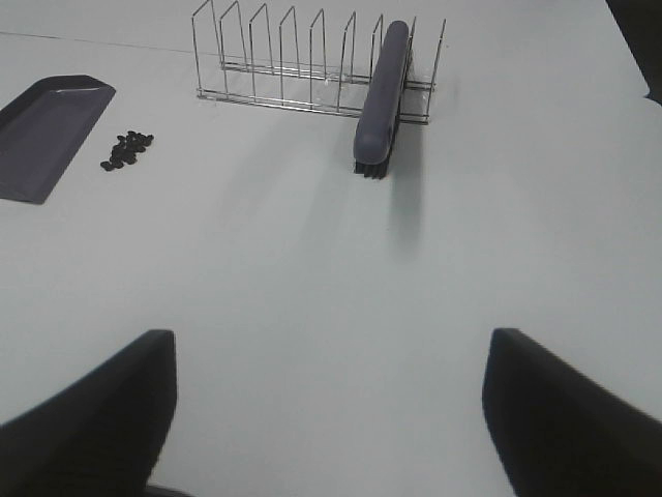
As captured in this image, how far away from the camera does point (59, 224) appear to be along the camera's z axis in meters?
0.506

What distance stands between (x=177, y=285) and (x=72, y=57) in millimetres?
466

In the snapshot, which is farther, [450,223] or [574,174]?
[574,174]

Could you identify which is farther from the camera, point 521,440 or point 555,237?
point 555,237

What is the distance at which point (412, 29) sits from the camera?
76.7 cm

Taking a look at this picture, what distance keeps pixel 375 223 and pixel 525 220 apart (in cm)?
15.0

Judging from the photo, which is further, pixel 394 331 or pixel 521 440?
pixel 394 331

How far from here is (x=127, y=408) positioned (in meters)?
0.092

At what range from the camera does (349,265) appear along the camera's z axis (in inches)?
18.68

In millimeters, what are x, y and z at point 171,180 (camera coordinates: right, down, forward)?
(-171, -53, 554)

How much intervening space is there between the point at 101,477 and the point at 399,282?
0.390 m

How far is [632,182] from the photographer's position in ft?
1.837

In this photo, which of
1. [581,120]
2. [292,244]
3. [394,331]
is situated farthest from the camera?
[581,120]

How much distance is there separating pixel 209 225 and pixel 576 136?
0.439 m

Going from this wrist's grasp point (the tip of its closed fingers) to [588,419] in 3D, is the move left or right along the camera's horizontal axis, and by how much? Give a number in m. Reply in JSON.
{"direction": "right", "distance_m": 0.039}

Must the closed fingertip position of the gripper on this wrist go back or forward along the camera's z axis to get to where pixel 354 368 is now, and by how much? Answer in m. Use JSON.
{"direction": "forward", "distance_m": 0.281}

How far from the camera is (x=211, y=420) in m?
0.371

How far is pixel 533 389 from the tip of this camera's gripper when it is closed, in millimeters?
44

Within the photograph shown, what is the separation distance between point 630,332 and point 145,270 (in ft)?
1.363

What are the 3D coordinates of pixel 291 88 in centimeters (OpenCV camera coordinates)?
(-5.3, -18.9, 69.0)

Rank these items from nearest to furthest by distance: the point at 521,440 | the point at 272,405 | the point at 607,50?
1. the point at 521,440
2. the point at 272,405
3. the point at 607,50

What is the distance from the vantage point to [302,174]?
566mm

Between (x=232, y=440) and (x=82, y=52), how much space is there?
62.6 cm

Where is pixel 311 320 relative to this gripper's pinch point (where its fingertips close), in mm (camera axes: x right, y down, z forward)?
(-16, 44, 311)

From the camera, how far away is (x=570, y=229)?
510 millimetres

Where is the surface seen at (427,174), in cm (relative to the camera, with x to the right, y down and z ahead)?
(10.6, -6.2, 56.9)

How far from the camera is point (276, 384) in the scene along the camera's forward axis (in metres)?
0.390
